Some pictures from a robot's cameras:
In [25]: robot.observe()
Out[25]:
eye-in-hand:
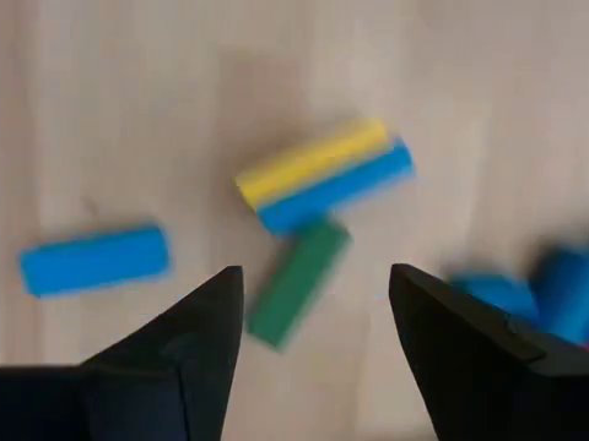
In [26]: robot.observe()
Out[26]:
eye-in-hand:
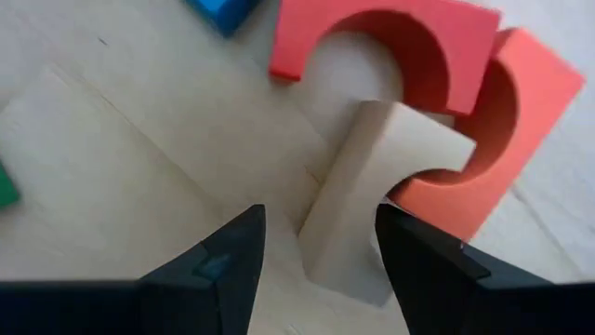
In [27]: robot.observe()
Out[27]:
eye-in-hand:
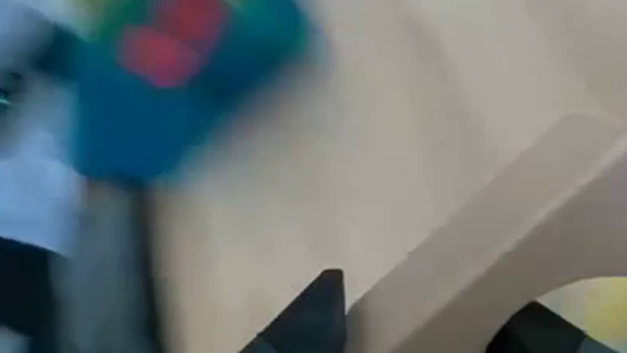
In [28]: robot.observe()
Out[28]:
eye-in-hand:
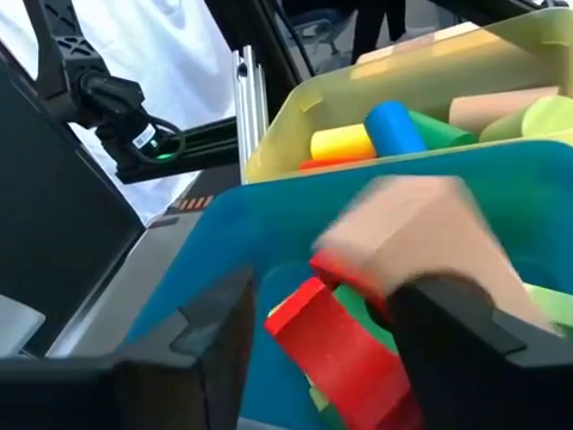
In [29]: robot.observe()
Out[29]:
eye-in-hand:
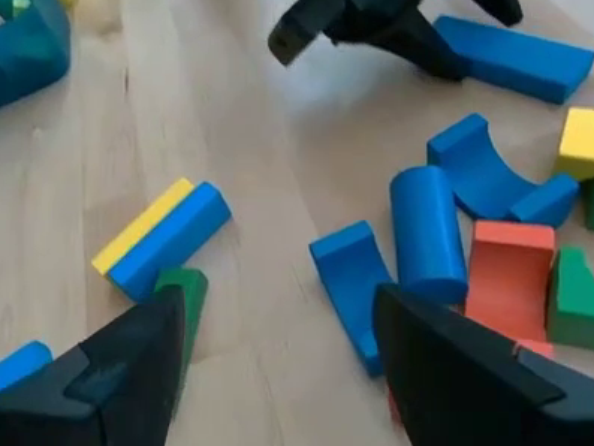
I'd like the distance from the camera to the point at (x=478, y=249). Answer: 8.6 inches
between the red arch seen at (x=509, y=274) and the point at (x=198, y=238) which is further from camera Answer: the point at (x=198, y=238)
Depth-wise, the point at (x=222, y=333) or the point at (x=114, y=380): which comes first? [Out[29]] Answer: the point at (x=114, y=380)
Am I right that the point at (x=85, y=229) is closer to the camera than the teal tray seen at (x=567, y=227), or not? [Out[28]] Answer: no
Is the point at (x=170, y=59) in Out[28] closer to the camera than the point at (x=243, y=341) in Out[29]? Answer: no
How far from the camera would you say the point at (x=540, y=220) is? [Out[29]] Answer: 8.8 inches
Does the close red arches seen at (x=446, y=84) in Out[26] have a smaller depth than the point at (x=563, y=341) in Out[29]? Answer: yes
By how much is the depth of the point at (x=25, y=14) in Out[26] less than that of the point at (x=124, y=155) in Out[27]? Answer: 9.8 inches
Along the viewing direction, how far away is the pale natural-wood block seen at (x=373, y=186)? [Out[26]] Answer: 3.6 inches
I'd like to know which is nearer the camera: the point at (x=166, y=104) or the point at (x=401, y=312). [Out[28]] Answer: the point at (x=401, y=312)
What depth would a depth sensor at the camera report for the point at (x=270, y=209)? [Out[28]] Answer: 9.4 inches
